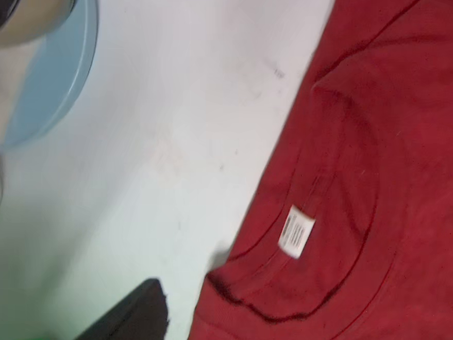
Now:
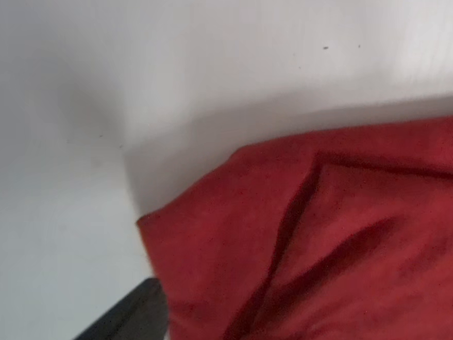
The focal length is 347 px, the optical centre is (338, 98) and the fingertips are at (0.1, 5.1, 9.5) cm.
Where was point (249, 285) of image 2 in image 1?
[365, 35]
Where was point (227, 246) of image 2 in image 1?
[366, 13]
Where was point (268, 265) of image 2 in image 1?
[378, 31]
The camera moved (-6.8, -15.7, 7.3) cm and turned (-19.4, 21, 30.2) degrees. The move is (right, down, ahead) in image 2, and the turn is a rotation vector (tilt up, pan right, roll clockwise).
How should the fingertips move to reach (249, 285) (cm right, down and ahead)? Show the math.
Match in image 1: (365, 35)
Lens distortion: small
With the camera's turn undone = (365, 35) rotated by (19.4, -21, -30.2) degrees = (156, -73)
Shift in y = -73 - 285 = -358 px
Pixels from centre = -73 - 98 = -171 px
Depth = (focal length * move down - pixels from centre * move ahead) / shift = (347 * (-15.7) - (-171) * 7.3) / (-358) = (-5447.9 - (-1248.3)) / (-358) = -4199.6 / (-358) = 11.7 cm
Right of the camera ≈ -3.0 cm
Down from the camera ≈ 5.9 cm
Offset = (right, down, depth) - fingertips = (-3.0, 5.9, 11.7) - (0.1, 5.1, 9.5) = (-3.1, 0.8, 2.2) cm
Between the fingers? no
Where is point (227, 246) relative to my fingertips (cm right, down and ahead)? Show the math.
Match in image 1: (366, 13)
Lens distortion: small
With the camera's turn undone = (366, 13) rotated by (19.4, -21, -30.2) degrees = (139, -101)
Shift in y = -101 - 246 = -347 px
Pixels from centre = -101 - 98 = -199 px
Depth = (focal length * move down - pixels from centre * move ahead) / shift = (347 * (-15.7) - (-199) * 7.3) / (-347) = (-5447.9 - (-1452.7)) / (-347) = -3995.2 / (-347) = 11.5 cm
Right of the camera ≈ -3.7 cm
Down from the camera ≈ 4.6 cm
Offset = (right, down, depth) - fingertips = (-3.7, 4.6, 11.5) - (0.1, 5.1, 9.5) = (-3.8, -0.5, 2.0) cm
Between the fingers? no
